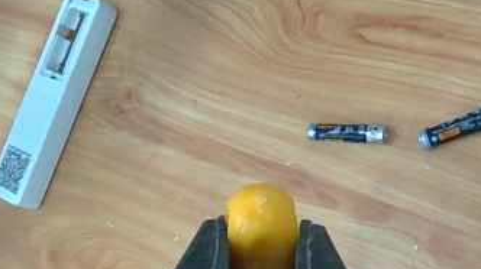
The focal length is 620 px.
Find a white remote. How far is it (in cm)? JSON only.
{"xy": [80, 31], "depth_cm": 42.5}
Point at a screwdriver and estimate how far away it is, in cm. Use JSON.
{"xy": [264, 230], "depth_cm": 12.5}
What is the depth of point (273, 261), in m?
0.127
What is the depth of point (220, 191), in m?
0.362
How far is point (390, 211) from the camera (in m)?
0.313
